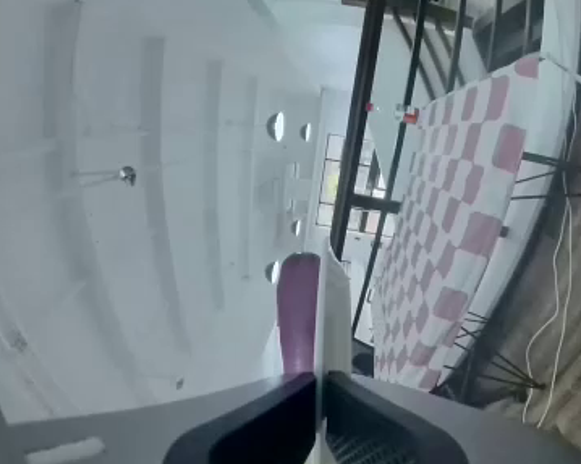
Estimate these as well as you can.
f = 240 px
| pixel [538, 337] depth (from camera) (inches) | 29 |
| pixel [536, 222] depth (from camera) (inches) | 33 |
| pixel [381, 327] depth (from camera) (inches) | 39 |
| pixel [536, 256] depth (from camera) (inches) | 33 |
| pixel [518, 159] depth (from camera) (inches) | 14 |
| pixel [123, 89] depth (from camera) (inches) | 108 |
